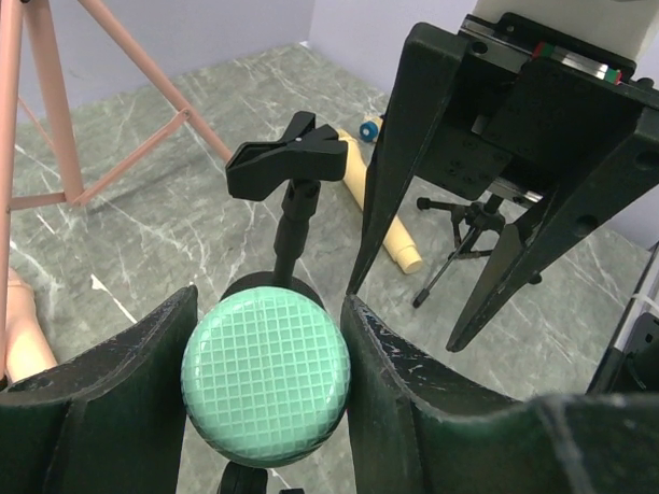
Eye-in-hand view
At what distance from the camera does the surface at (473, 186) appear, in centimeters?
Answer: Maybe 24.3 cm.
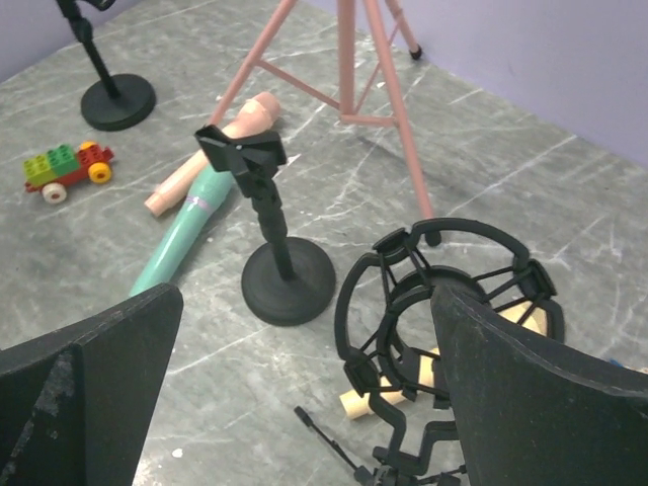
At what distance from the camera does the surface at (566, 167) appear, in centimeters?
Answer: Maybe 58.4 cm.
